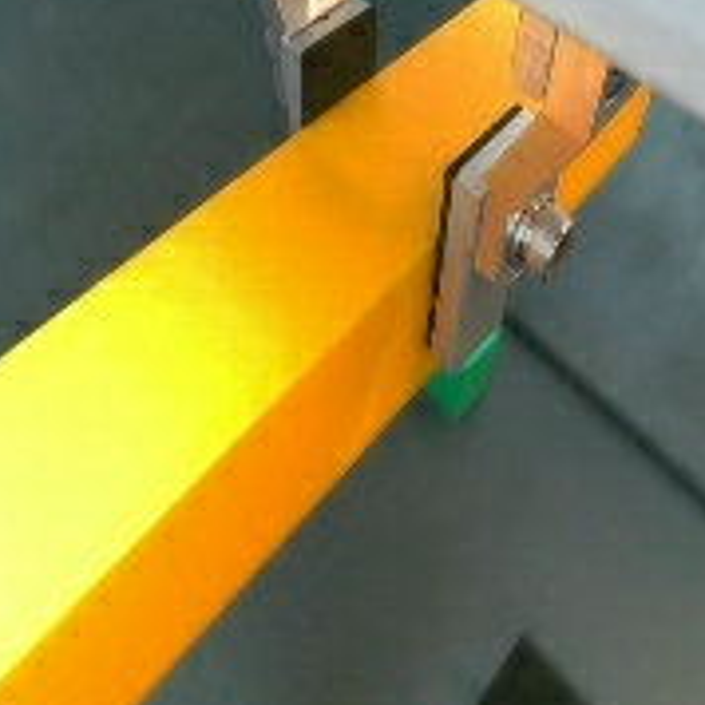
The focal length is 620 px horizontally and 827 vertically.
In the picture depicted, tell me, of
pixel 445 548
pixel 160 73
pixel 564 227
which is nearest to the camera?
pixel 564 227

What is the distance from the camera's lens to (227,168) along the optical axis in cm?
44.8

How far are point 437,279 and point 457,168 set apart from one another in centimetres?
2.1

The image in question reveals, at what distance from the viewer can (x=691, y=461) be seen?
380mm

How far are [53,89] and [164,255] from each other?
0.300 meters

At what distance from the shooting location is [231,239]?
0.432 ft

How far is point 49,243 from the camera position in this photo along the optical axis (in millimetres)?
376

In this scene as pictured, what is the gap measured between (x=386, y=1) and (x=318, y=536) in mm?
278

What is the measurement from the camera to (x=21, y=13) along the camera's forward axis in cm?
36.1

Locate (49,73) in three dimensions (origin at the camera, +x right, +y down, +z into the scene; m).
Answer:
(-0.180, -0.124, 0.372)

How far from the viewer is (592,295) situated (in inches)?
16.19

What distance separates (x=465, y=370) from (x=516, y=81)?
0.804 feet

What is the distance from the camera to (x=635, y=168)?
390 millimetres

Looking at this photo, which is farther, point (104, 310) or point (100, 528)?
point (104, 310)

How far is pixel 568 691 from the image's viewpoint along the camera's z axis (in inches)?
11.27

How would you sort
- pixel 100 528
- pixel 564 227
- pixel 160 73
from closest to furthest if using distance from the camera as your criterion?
1. pixel 100 528
2. pixel 564 227
3. pixel 160 73

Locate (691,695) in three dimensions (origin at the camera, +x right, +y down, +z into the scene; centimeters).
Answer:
(18.2, 13.8, 32.4)

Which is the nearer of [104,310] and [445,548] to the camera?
[104,310]

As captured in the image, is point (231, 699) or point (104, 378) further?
point (231, 699)

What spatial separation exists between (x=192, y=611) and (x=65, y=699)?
0.088 ft

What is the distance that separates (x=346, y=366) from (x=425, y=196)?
0.121 feet

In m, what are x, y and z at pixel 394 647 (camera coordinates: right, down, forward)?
(0.022, 0.120, 0.329)

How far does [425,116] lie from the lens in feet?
0.511
